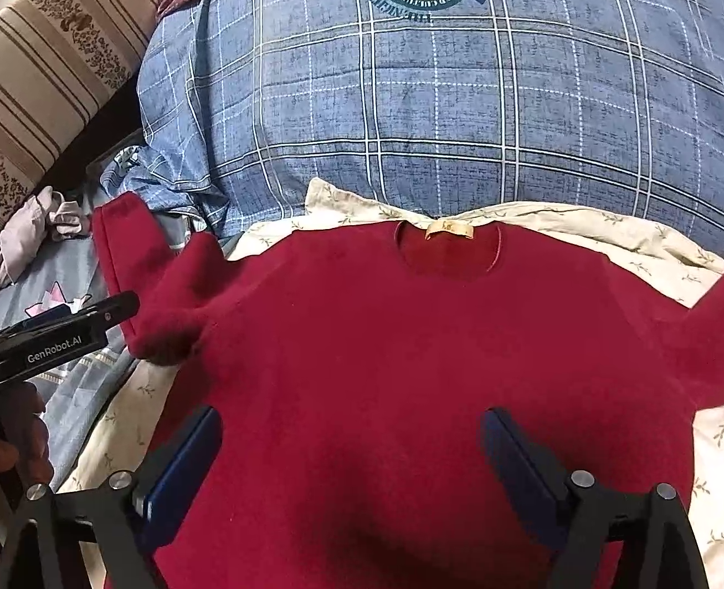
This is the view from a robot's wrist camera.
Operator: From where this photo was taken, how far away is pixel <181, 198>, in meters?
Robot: around 0.438 meters
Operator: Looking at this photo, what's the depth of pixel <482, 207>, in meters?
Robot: around 0.354 meters
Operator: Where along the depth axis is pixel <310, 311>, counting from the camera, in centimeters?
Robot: around 26.0 centimeters
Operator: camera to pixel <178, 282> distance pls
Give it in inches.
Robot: around 11.2 inches
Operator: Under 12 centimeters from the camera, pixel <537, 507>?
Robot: yes
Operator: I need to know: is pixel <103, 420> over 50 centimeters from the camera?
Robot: no
